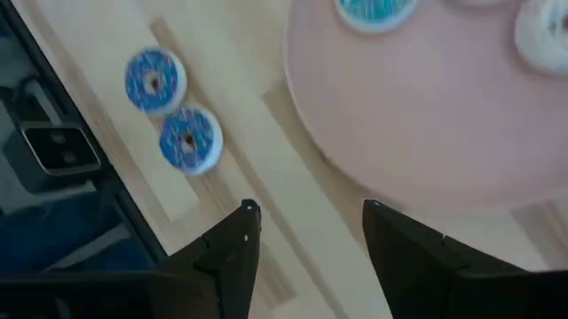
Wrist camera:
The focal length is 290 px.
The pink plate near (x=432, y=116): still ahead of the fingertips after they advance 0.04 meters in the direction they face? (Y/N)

Y

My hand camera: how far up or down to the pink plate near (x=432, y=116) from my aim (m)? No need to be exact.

up 0.02

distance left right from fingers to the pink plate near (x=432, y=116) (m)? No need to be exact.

right 0.08

